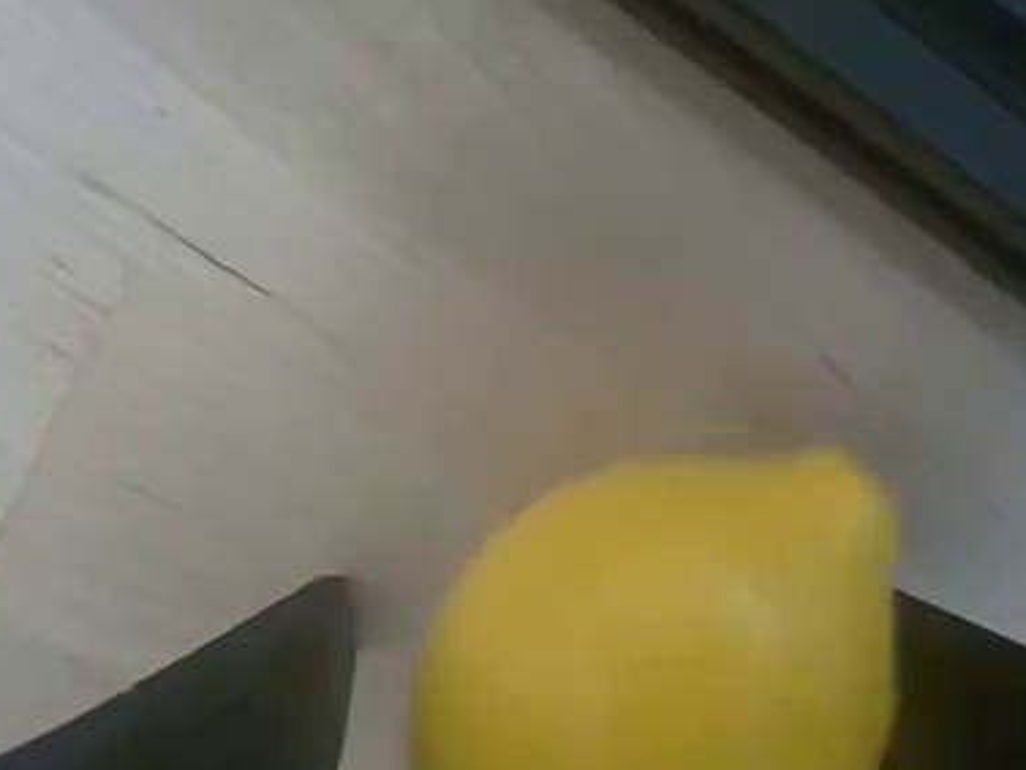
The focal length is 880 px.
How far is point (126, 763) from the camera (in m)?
0.062
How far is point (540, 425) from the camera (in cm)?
10.9
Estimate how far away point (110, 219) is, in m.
0.103
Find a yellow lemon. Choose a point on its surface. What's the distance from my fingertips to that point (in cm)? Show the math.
Where the fingertips would meet: pixel (613, 633), depth ~ 10.9 cm
Yellow lemon: pixel (654, 689), depth ~ 8.9 cm
Ahead = object depth - fingertip depth = 8.9 - 10.9 = -2.0 cm
Right of the fingertips ~ 0.2 cm
Down from the fingertips ~ 0.2 cm
Distance = sqrt(ahead**2 + right**2 + down**2) = sqrt((-2.0)**2 + 0.2**2 + 0.2**2) = 2.0 cm
